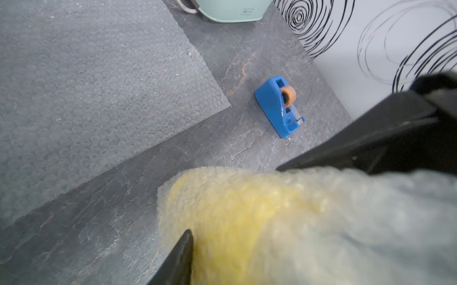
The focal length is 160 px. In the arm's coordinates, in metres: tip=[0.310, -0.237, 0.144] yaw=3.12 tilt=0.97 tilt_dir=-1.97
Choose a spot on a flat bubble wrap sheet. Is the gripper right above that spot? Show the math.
Flat bubble wrap sheet: pixel (99, 86)
Where the gripper would land: (177, 225)
Error right in the picture ≈ -0.120 m
Error up in the picture ≈ 0.158 m
Picture right, in the arm's axes = (cos(yaw), sin(yaw)) = (cos(3.12), sin(3.12)) = (-1.000, 0.022)
Picture up, in the arm's axes = (-sin(yaw), cos(yaw)) = (-0.022, -1.000)
Move = error right × picture right + error up × picture up = -0.120 × (-1.000, 0.022) + 0.158 × (-0.022, -1.000) = (0.117, -0.161) m
Target = tip + move = (0.310, -0.237) + (0.117, -0.161) = (0.427, -0.398) m
Length of the move = √(0.117² + (-0.161)²) = 0.199 m
Lined up (within 0.02 m)? 0.199 ≥ 0.02, so no
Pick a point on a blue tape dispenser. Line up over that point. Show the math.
Blue tape dispenser: pixel (279, 106)
Where the gripper would land: (177, 225)
Error right in the picture ≈ 0.171 m
Error up in the picture ≈ 0.200 m
Picture right, in the arm's axes = (cos(yaw), sin(yaw)) = (cos(3.12), sin(3.12)) = (-1.000, 0.022)
Picture up, in the arm's axes = (-sin(yaw), cos(yaw)) = (-0.022, -1.000)
Move = error right × picture right + error up × picture up = 0.171 × (-1.000, 0.022) + 0.200 × (-0.022, -1.000) = (-0.175, -0.196) m
Target = tip + move = (0.310, -0.237) + (-0.175, -0.196) = (0.135, -0.433) m
Length of the move = √((-0.175)² + (-0.196)²) = 0.263 m
Lined up before the move (within 0.02 m)? 0.263 ≥ 0.02, so no
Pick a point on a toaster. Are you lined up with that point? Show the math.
Toaster: pixel (230, 10)
Where the gripper would land: (177, 225)
Error right in the picture ≈ 0.055 m
Error up in the picture ≈ 0.386 m
Picture right, in the arm's axes = (cos(yaw), sin(yaw)) = (cos(3.12), sin(3.12)) = (-1.000, 0.022)
Picture up, in the arm's axes = (-sin(yaw), cos(yaw)) = (-0.022, -1.000)
Move = error right × picture right + error up × picture up = 0.055 × (-1.000, 0.022) + 0.386 × (-0.022, -1.000) = (-0.063, -0.385) m
Target = tip + move = (0.310, -0.237) + (-0.063, -0.385) = (0.247, -0.622) m
Length of the move = √((-0.063)² + (-0.385)²) = 0.390 m
Lined up (within 0.02 m)? 0.390 ≥ 0.02, so no
